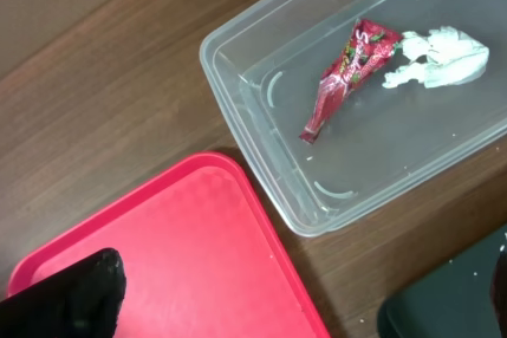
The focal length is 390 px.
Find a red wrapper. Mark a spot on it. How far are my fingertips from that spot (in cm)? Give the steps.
Where the fingertips would meet: pixel (306, 268), depth ≈ 9.5 cm
Red wrapper: pixel (366, 53), depth ≈ 37.1 cm
Forward = object depth - fingertip depth = 37.1 - 9.5 = 27.6 cm
Right of the fingertips ≈ 5.8 cm
Down from the fingertips ≈ -10.6 cm
Distance = √(forward² + right² + down²) = √(27.6² + 5.8² + (-10.6)²) = 30.1 cm
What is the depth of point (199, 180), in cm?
40.3
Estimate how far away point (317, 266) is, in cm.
36.7
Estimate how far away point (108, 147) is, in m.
0.433
